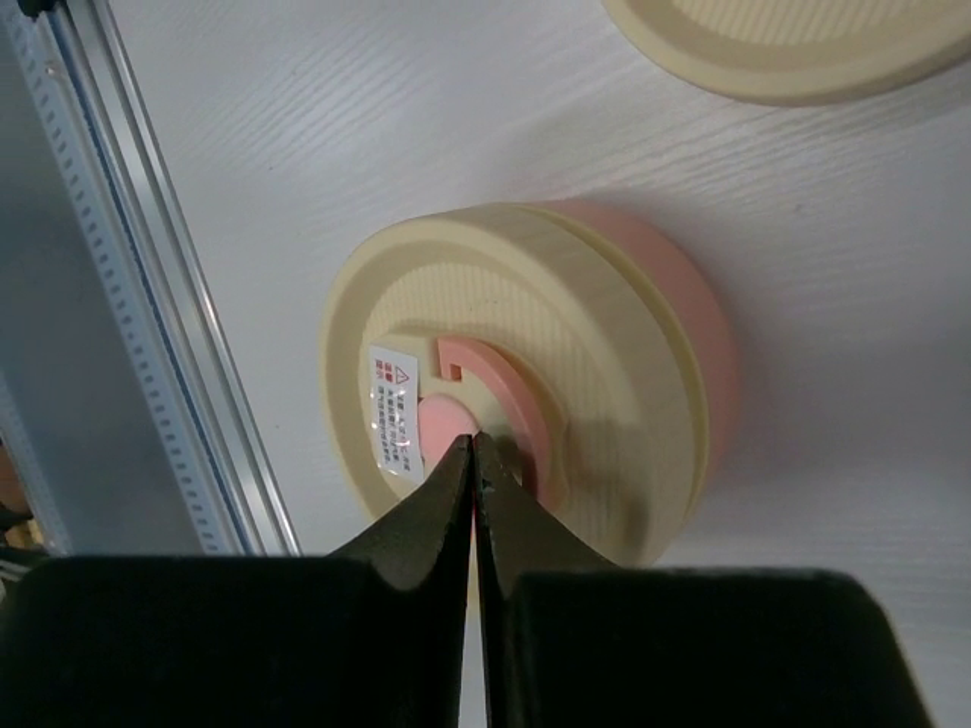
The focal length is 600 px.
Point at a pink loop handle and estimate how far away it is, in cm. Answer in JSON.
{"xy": [460, 352], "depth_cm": 14.8}
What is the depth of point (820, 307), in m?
0.158
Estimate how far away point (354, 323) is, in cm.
17.7
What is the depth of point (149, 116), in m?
0.330
